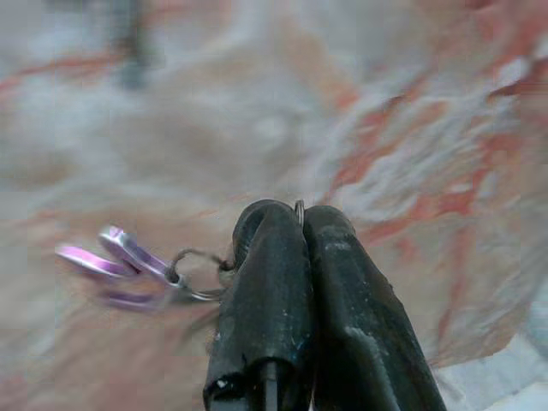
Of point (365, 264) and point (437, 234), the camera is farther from point (437, 234).
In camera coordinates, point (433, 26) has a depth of 28 cm.
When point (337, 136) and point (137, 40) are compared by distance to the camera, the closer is point (137, 40).
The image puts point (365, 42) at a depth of 28 cm.
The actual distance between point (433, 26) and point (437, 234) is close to 25 cm.
